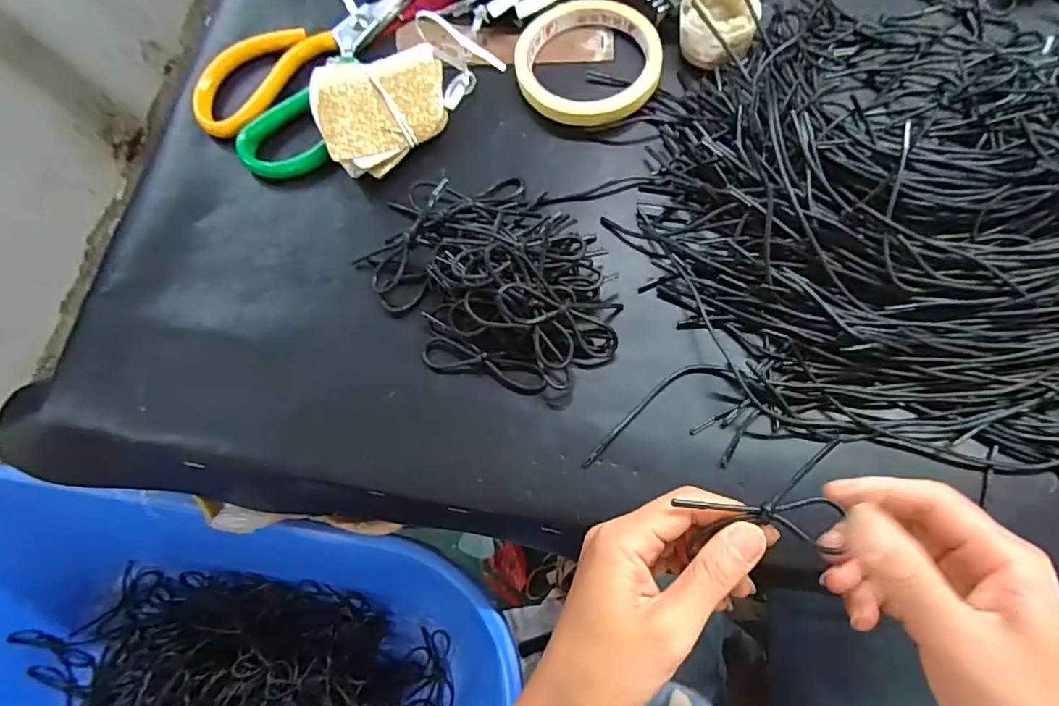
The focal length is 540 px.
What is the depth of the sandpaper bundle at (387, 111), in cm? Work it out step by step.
Edges: (311, 112), (448, 112)
Physical size ≈ 8.5 cm
Size in pixels = 448 - 311 = 137 px
Depth = focal length * physical size / size in pixels = 540 * 8.5 / 137 = 33.5 cm
